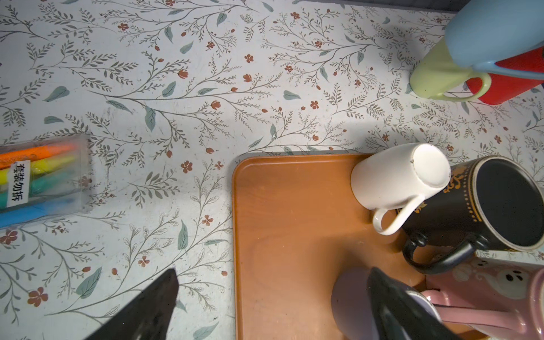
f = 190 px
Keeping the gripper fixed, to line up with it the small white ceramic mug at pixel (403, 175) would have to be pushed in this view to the left.
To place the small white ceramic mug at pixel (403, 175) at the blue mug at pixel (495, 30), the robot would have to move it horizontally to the right in the image.
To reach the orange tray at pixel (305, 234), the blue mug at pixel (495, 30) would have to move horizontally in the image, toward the left.
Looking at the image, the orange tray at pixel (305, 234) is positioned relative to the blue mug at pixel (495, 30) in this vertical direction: down.
